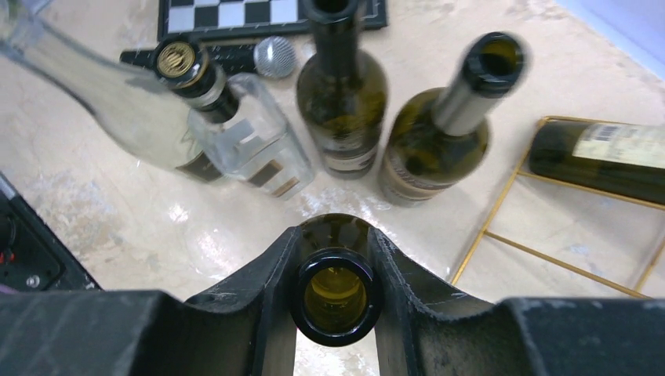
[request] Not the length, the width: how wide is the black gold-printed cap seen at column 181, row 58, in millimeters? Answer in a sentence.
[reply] I'd estimate 33 mm.
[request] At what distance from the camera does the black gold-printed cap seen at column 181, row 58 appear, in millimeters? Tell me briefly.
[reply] About 172 mm from the camera.
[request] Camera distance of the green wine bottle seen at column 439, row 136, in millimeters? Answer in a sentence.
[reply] It's about 226 mm away.
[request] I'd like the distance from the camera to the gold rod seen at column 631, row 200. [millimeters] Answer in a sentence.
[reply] The camera is 323 mm from the gold rod seen at column 631, row 200.
